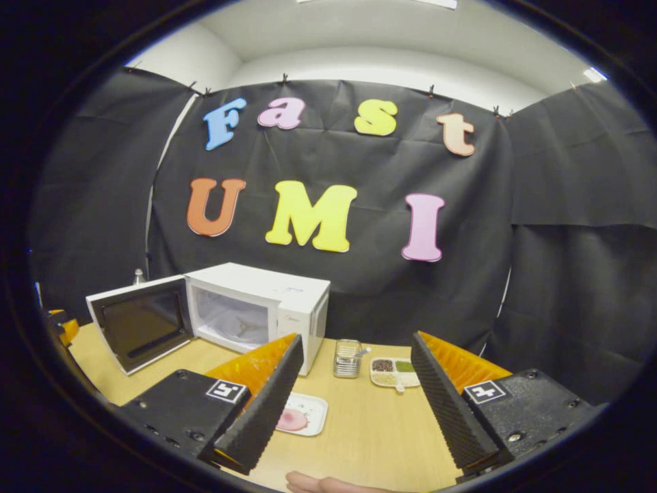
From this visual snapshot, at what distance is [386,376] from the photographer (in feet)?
1.67

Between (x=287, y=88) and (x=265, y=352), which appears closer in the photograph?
(x=265, y=352)

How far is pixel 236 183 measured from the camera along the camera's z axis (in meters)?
0.90

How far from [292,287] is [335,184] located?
498 mm

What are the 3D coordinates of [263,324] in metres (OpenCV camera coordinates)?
(-0.239, 0.314, 0.717)

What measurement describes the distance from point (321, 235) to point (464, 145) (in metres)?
0.81

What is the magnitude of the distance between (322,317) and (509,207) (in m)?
0.95

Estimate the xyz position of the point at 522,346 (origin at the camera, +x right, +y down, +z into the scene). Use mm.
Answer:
(756, 454, 519)

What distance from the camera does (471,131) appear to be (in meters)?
0.76

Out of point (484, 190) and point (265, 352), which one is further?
point (484, 190)

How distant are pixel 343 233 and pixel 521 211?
804 mm

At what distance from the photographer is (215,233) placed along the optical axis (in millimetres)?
908

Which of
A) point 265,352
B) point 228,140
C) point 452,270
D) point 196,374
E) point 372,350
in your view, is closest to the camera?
point 196,374

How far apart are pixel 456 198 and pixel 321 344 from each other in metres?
0.83

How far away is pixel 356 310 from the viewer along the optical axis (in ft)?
2.80

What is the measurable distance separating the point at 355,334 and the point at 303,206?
64.4cm

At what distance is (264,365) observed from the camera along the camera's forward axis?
102mm

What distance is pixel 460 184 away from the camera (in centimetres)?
76.7

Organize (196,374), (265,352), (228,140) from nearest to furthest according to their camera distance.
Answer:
(196,374), (265,352), (228,140)

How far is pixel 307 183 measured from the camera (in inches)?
34.71

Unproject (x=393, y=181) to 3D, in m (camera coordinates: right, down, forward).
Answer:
(0.259, -0.304, 0.832)

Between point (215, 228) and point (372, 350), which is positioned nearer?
point (372, 350)

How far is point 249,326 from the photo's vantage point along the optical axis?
27.02 inches
